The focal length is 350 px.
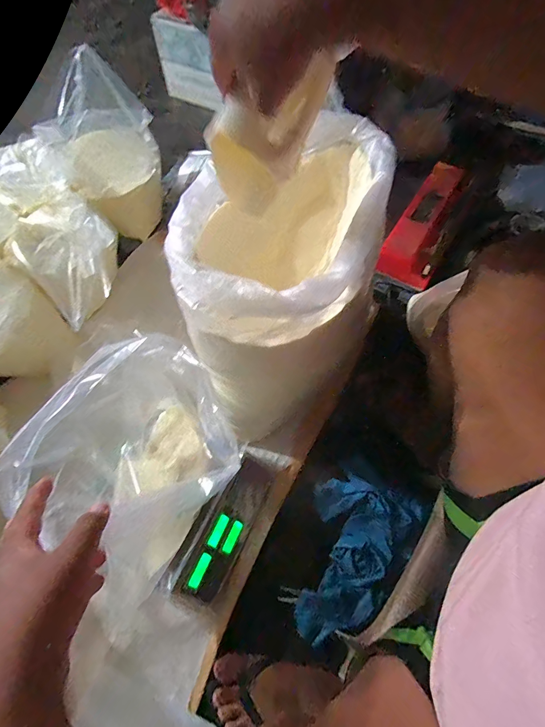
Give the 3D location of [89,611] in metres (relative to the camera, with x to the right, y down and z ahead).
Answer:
(-0.336, 0.456, 0.648)

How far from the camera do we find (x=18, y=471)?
14.56 inches

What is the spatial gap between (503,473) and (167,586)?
1.722 ft

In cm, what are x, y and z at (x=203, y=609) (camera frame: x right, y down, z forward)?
(-12.2, 43.3, 62.2)

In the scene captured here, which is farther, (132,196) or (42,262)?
(132,196)

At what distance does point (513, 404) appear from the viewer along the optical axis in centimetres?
37.3

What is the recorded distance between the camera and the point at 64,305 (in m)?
0.77

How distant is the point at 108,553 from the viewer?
54.0cm

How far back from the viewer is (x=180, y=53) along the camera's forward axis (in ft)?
4.21

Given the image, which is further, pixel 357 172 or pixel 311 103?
pixel 357 172

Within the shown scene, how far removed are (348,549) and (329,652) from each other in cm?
16.3

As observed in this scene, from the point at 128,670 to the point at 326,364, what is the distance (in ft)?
2.17

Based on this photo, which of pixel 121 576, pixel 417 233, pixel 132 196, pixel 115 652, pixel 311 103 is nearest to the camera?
pixel 311 103

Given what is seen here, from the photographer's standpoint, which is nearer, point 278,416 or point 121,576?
point 121,576

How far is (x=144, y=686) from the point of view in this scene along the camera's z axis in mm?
596

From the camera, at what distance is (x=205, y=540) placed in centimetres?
64.0

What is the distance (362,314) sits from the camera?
781 mm

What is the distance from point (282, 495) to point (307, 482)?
58mm

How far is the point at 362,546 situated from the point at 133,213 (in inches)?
41.15

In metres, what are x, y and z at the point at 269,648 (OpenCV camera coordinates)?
(-0.006, 0.492, 0.609)

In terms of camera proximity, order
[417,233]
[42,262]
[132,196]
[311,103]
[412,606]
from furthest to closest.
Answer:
[132,196] → [417,233] → [42,262] → [412,606] → [311,103]

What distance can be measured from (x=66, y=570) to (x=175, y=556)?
374 millimetres

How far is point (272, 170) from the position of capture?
0.41m
